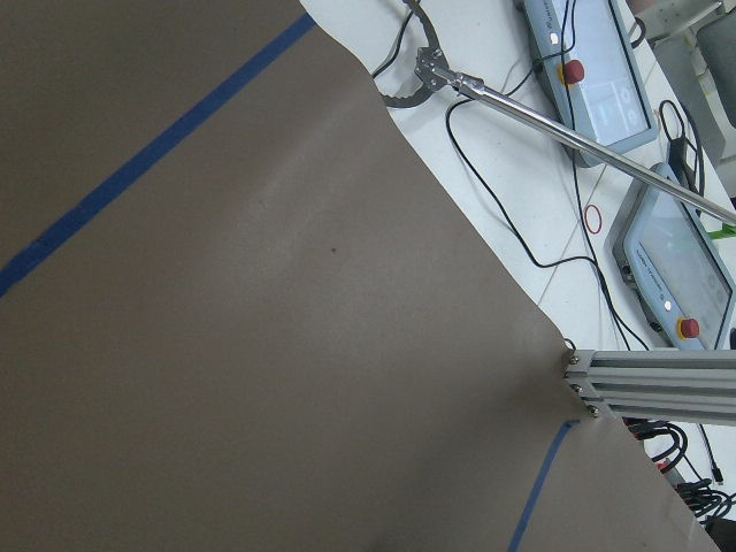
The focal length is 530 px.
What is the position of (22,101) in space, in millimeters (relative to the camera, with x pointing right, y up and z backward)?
(-174, 89, -267)

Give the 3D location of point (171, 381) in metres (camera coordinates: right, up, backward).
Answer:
(-0.108, -0.056, -0.295)

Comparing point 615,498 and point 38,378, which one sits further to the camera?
point 615,498

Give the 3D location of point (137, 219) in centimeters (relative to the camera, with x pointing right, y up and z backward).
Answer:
(-12.7, 3.3, -29.3)

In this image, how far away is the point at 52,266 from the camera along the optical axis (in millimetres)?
267

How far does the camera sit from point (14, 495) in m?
0.247

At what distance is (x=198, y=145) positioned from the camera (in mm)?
319

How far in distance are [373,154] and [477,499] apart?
277 mm

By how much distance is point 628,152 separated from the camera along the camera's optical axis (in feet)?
2.752

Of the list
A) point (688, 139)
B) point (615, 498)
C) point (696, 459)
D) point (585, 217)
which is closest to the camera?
point (615, 498)

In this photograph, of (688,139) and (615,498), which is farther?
(688,139)

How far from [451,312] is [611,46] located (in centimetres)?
59.4

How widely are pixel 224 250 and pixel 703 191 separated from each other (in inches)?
37.21

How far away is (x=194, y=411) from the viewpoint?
300 mm

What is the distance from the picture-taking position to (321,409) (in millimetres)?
347

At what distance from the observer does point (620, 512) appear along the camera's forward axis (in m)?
0.531

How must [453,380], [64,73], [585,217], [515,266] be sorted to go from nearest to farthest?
[64,73] < [453,380] < [515,266] < [585,217]

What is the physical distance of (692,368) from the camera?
0.408 meters

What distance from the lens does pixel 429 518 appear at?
1.265ft

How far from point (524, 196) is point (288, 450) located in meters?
0.472

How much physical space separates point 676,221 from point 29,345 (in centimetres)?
89.1

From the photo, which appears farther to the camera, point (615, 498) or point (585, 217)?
point (585, 217)

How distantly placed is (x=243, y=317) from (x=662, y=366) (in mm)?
337
